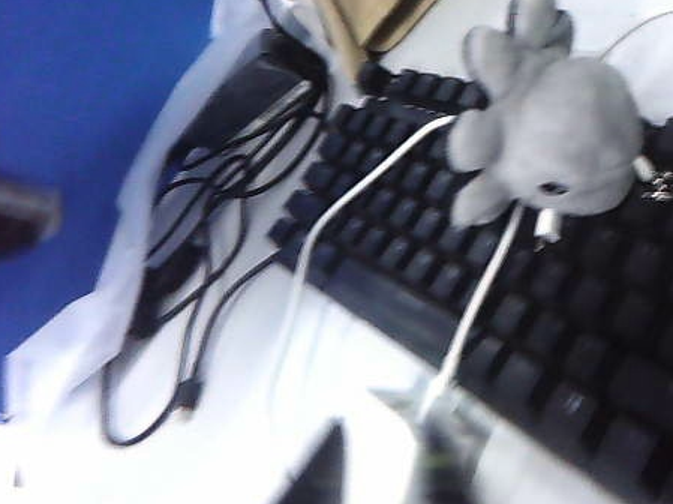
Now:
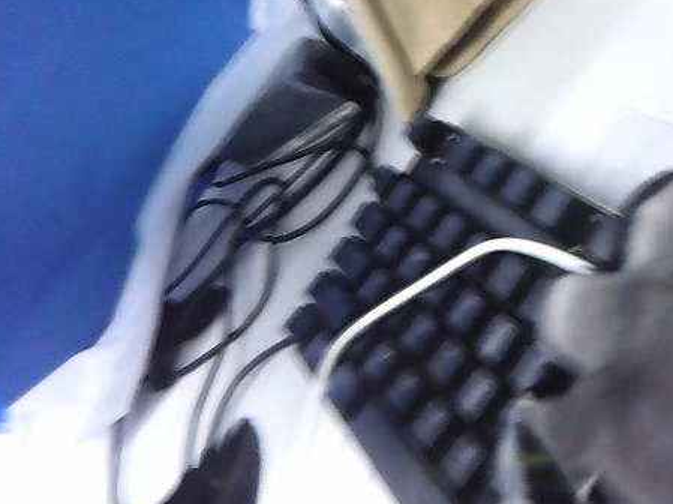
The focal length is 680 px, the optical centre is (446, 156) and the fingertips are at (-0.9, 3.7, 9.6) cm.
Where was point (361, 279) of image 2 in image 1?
[330, 183]
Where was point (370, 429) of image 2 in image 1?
[347, 275]
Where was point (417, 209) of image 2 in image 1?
[371, 125]
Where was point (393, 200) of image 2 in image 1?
[352, 124]
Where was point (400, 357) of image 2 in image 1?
[366, 222]
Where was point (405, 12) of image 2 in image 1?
out of view
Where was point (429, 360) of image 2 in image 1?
[389, 217]
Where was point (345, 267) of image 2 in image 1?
[315, 181]
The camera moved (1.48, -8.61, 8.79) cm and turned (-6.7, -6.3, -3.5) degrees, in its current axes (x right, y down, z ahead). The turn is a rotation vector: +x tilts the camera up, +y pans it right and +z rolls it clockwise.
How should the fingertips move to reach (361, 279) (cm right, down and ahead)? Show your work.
Same point in image 1: (330, 183)
Lens distortion: small
Corrected for the turn = (330, 183) rotated by (6.7, 6.3, 3.5) degrees = (407, 99)
Parallax in y = 99 - 279 = -180 px
Pixels from centre = 99 - 156 = -57 px
Depth = (focal length * move down - pixels from centre * move ahead) / parallax = (680 * (-8.61) - (-57) * 8.79) / (-180) = (-5854.8 - (-501.03)) / (-180) = -5353.77 / (-180) = 29.7 cm
Right of the camera = (x - centre x) * depth / focal length = (361 - 446) * 29.7 / 680 = -3.7 cm
Down from the camera = (y - centre y) * depth / focal length = (279 - 156) * 29.7 / 680 = 5.4 cm
From the fingertips = (right, down, depth) - fingertips = (-3.7, 5.4, 29.7) - (-0.9, 3.7, 9.6) = (-2.8, 1.7, 20.1) cm
Between the fingers? no
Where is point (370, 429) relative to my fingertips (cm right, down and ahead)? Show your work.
Same point in image 1: (347, 275)
Lens distortion: small
Corrected for the turn = (347, 275) rotated by (6.7, 6.3, 3.5) degrees = (419, 190)
Parallax in y = 190 - 429 = -239 px
Pixels from centre = 190 - 156 = 34 px
Depth = (focal length * move down - pixels from centre * move ahead) / parallax = (680 * (-8.61) - 34 * 8.79) / (-239) = (-5854.8 - 298.86) / (-239) = -6153.66 / (-239) = 25.7 cm
Right of the camera = (x - centre x) * depth / focal length = (370 - 446) * 25.7 / 680 = -2.9 cm
Down from the camera = (y - centre y) * depth / focal length = (429 - 156) * 25.7 / 680 = 10.3 cm
From the fingertips = (right, down, depth) - fingertips = (-2.9, 10.3, 25.7) - (-0.9, 3.7, 9.6) = (-2.0, 6.6, 16.1) cm
Between the fingers? no
